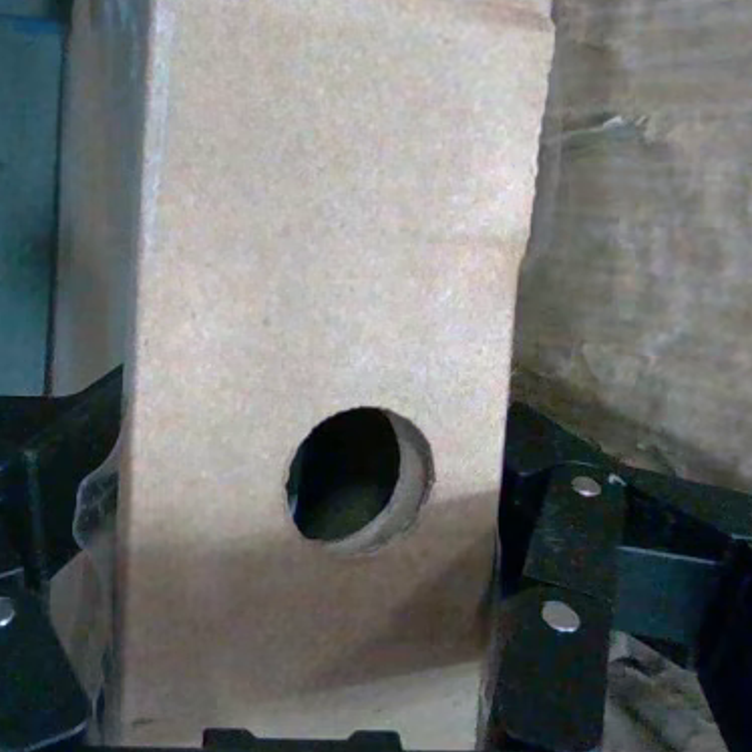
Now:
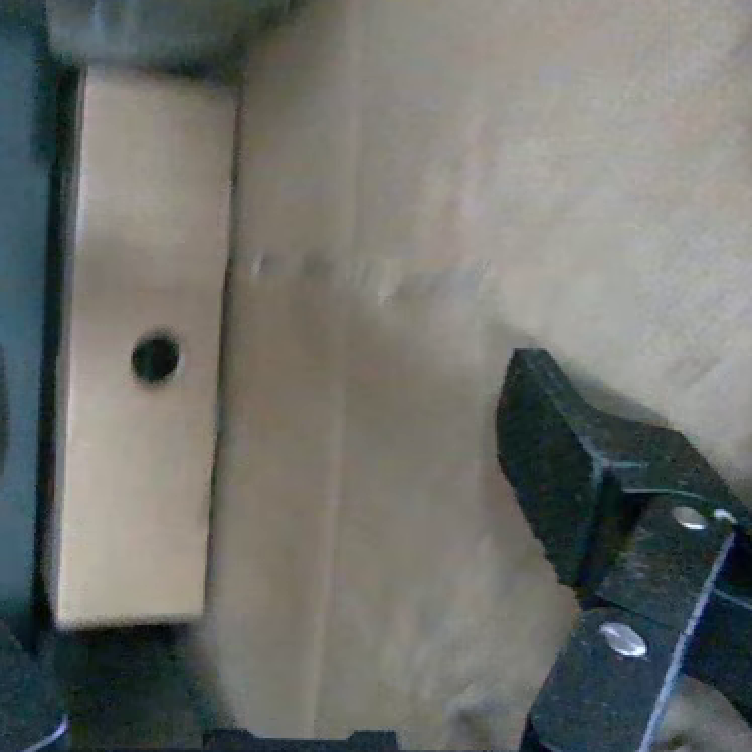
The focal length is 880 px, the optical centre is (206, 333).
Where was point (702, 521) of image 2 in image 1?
on the gripper
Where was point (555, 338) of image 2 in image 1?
moved
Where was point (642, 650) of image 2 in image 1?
on the gripper
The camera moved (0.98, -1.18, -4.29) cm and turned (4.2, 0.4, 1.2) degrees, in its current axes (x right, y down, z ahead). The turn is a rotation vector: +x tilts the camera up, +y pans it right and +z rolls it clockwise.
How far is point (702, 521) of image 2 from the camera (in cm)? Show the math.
In image 1: it moves with the camera, so can't triangulate
Depth by eye ≈ 10.4 cm
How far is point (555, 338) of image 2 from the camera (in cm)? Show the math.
In image 1: it moved, so can't triangulate
Depth by eye ≈ 15.1 cm
